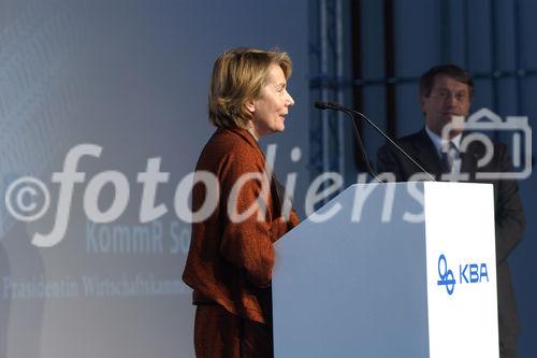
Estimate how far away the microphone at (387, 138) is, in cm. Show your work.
Edge pixels: (314, 102), (434, 177)
True span across the view ≈ 35.1 cm
Apparent span = √((434 − 314)² + (177 − 102)²) = 142 px
Focal length ≈ 2150 px
Depth = focal length × true span / apparent span = 2150 × 35.1 / 142 = 531.4 cm
